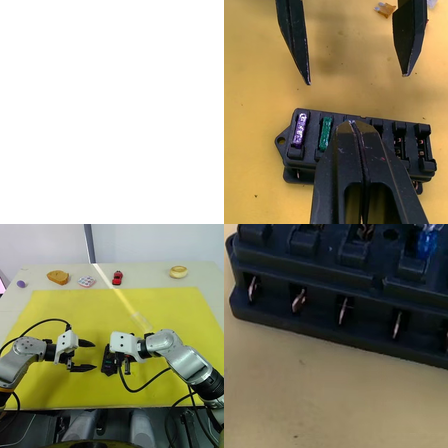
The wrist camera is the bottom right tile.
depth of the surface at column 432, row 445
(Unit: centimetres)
12.0 centimetres
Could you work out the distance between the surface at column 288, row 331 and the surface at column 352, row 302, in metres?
0.026 metres
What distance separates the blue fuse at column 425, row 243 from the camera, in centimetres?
12.4 centimetres
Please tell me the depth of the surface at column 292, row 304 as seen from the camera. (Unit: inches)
5.3 inches
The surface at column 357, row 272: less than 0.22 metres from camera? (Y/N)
Y
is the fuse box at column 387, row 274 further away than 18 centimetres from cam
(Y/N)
N
